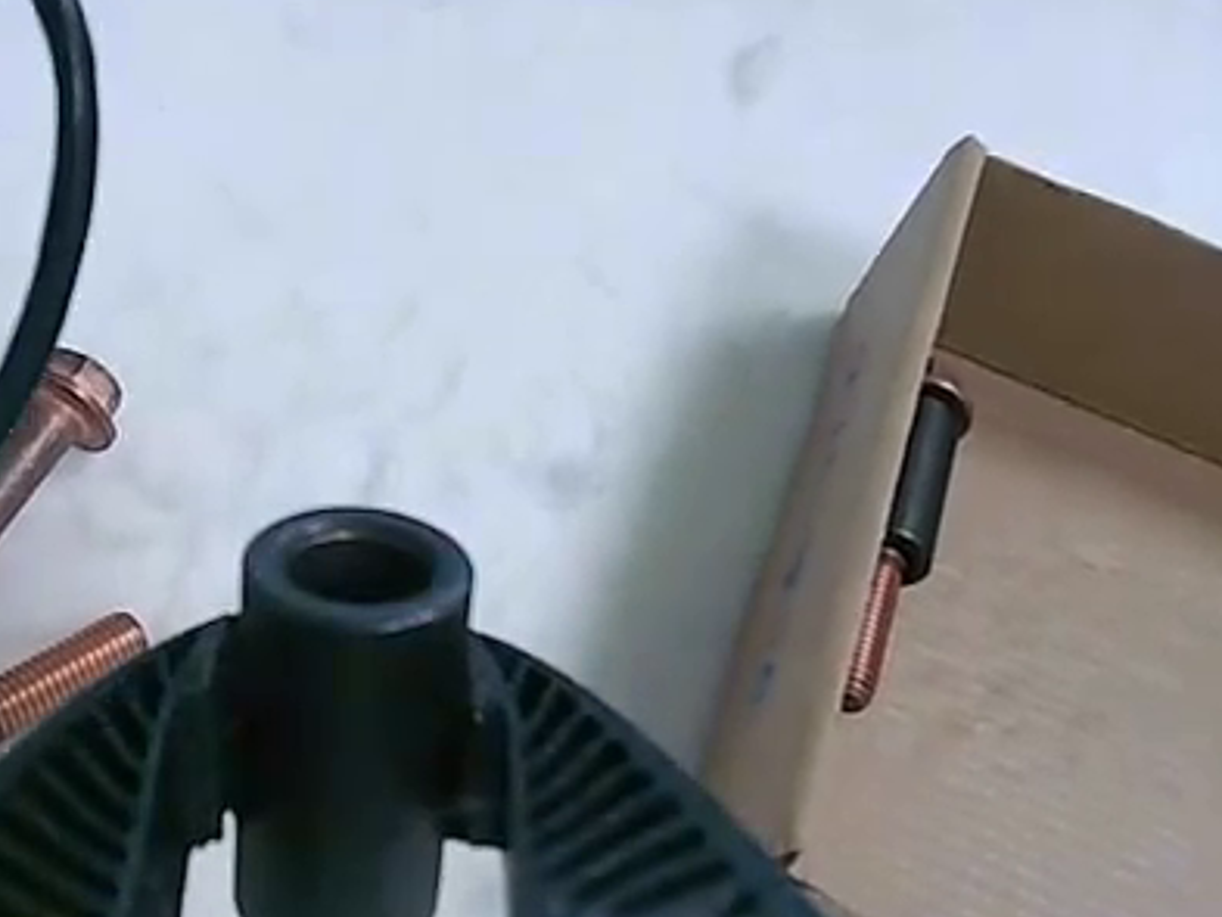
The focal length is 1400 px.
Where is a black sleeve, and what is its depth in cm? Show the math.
Location: (356, 781)
Endpoints: (223, 748), (483, 726)
Size in pixels = √((483 - 223)² + (748 - 726)²) = 261 px
Physical size ≈ 2.3 cm
Depth = focal length · physical size / size in pixels = 1400 · 2.3 / 261 = 12.3 cm
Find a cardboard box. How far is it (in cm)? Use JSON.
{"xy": [788, 595], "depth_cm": 24.0}
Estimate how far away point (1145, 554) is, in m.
0.280
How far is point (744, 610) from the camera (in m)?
0.264
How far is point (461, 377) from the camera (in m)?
0.283
